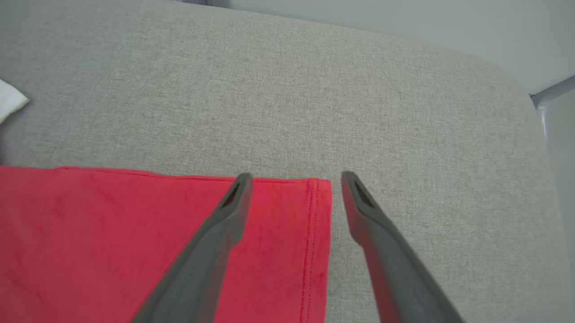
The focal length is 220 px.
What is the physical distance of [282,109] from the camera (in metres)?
0.20

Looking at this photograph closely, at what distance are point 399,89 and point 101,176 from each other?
0.27 meters

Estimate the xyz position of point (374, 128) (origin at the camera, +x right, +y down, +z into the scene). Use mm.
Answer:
(83, -29, 208)

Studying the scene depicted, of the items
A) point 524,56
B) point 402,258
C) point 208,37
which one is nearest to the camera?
point 402,258

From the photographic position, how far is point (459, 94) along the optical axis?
240 mm

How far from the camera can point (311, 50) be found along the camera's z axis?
0.739 ft

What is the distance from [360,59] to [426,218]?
0.549ft

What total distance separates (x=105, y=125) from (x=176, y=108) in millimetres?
55

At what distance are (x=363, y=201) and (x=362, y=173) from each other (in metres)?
0.11

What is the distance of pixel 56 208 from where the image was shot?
15.3 centimetres

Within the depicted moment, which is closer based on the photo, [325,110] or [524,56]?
[325,110]

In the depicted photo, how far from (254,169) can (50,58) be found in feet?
0.67

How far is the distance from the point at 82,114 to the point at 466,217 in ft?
1.12

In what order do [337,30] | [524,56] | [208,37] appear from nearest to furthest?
[208,37]
[337,30]
[524,56]

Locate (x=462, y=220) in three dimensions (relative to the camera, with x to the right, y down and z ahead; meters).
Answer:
(0.160, 0.055, 0.199)

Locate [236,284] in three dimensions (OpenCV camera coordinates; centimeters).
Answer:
(-3.5, 8.6, 15.4)

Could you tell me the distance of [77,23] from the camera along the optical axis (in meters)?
0.20

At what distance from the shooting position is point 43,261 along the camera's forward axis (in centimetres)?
14.4

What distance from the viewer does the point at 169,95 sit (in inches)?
7.34

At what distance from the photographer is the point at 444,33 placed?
413mm

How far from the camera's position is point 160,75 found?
191 millimetres

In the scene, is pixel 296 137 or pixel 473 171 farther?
pixel 473 171

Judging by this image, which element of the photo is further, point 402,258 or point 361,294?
point 361,294
